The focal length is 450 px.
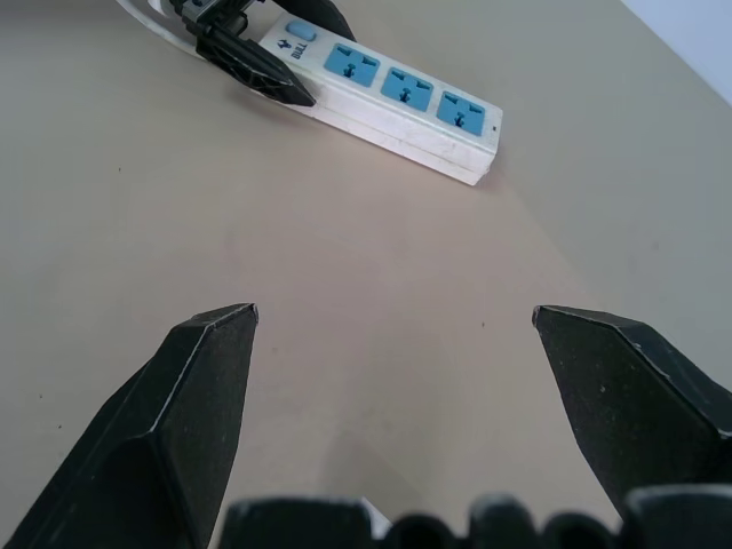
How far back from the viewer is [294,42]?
30.6cm

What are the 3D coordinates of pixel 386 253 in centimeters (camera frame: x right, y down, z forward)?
(1.7, -1.3, 29.5)

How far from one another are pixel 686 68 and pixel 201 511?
715mm

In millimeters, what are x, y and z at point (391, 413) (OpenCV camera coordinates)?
(17, 73, 234)

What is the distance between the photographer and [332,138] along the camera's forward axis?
336 mm

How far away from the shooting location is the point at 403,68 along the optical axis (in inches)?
13.01

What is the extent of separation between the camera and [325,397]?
23.0 centimetres

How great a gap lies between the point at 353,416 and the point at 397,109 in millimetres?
202

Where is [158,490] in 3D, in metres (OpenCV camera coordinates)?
(-0.027, 0.030, 0.061)

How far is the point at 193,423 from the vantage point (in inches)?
2.63

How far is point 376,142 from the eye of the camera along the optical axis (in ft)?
1.098

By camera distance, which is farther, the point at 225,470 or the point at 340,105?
the point at 340,105

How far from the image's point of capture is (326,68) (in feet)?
0.995

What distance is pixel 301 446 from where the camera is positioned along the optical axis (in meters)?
0.214

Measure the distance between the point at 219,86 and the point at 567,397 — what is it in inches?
12.51

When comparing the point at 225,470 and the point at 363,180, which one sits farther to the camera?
the point at 363,180

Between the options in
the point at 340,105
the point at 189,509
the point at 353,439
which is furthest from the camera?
the point at 340,105

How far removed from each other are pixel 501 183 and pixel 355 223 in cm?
14.4

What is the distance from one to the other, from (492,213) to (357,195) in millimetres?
110

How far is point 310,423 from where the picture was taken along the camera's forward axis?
221 mm

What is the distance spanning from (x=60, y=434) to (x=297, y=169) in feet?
0.663

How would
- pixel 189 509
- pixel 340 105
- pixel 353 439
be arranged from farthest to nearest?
pixel 340 105, pixel 353 439, pixel 189 509

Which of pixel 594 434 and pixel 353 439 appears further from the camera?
pixel 353 439
